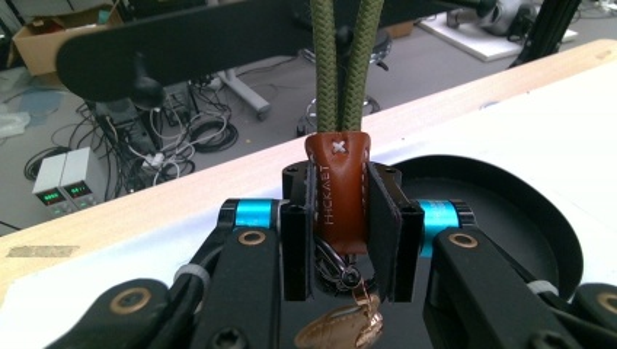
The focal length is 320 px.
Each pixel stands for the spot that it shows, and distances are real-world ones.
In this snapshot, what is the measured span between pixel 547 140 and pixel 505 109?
0.07 meters

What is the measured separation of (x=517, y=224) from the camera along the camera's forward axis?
268 millimetres

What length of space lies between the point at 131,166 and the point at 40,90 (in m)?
1.35

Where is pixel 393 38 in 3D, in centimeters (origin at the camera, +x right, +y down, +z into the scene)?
(61.3, -98.5, 227.4)

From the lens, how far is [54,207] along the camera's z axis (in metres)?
1.22

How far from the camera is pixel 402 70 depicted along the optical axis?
1.93 metres

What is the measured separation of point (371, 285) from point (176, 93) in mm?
1581

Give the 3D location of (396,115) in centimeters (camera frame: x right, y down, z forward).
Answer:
(11.9, -8.0, 43.0)

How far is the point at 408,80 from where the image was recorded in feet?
6.04

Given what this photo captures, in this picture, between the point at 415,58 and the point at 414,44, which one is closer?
the point at 415,58

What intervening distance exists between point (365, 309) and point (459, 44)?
2.36m

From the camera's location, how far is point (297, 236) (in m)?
0.07

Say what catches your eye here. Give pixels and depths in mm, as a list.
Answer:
- gold charm (338,329): 99 mm

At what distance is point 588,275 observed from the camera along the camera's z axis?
234mm

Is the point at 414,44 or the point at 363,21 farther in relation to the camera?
the point at 414,44

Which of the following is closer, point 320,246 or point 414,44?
point 320,246

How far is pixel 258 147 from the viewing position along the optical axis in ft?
4.78

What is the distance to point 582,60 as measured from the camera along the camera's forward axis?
1.677 ft
